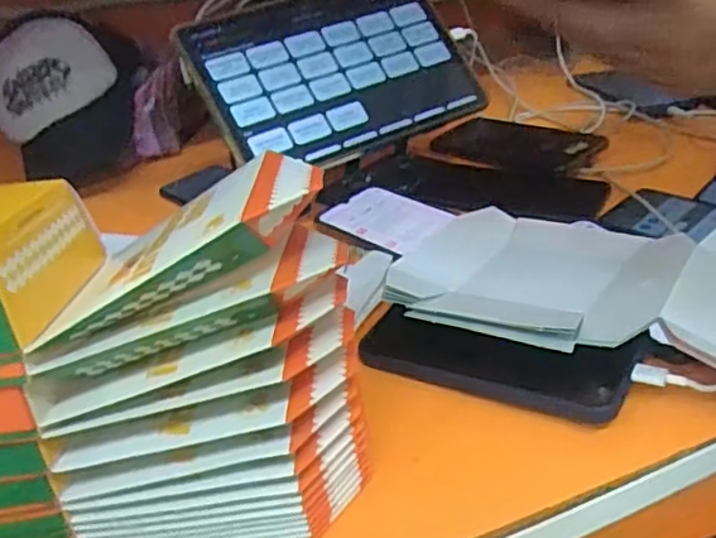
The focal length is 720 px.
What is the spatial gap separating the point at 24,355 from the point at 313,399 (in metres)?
0.12

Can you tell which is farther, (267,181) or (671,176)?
(671,176)

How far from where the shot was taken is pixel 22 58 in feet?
2.41

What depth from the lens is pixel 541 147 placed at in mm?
683

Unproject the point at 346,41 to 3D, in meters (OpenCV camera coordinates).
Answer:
(-0.010, -0.210, 0.658)

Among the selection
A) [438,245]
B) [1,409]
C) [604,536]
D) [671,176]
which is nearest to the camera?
[1,409]

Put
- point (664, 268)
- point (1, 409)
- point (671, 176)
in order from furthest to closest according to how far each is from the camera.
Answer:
point (671, 176) > point (664, 268) > point (1, 409)

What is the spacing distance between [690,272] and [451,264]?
0.510 ft

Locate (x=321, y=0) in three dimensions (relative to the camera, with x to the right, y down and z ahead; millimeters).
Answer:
(-34, -252, 669)

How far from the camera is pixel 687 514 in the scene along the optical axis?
400 mm

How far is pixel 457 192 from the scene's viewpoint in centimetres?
67.5

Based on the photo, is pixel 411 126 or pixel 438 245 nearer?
pixel 438 245

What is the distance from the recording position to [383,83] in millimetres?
650

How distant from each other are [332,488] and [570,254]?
0.856 feet

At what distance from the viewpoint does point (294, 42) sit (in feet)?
2.10

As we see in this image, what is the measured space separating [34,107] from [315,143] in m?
0.33

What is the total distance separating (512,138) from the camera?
70.6 cm

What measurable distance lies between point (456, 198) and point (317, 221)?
0.442 ft

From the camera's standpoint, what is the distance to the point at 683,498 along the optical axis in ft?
1.30

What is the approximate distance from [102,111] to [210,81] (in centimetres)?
22.3

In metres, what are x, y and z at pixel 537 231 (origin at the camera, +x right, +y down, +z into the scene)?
(0.138, -0.029, 0.548)

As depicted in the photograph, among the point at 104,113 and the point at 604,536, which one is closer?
the point at 604,536

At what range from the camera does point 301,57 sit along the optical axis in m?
0.64
